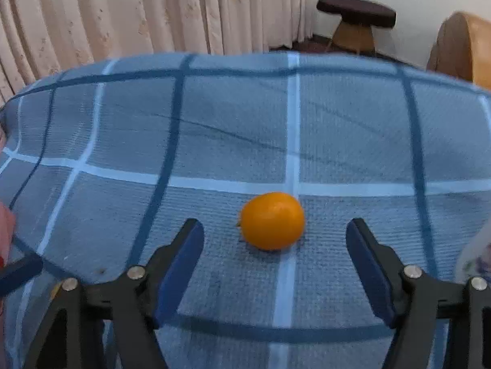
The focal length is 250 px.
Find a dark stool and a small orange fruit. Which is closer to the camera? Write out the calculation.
Dark stool: at (354, 34), depth ~ 161.2 cm
Small orange fruit: at (271, 222), depth ~ 14.1 cm
Comparison: 14.1 < 161.2
Closer: small orange fruit
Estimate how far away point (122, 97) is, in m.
0.217
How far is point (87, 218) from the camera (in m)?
0.162
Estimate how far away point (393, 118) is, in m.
0.189
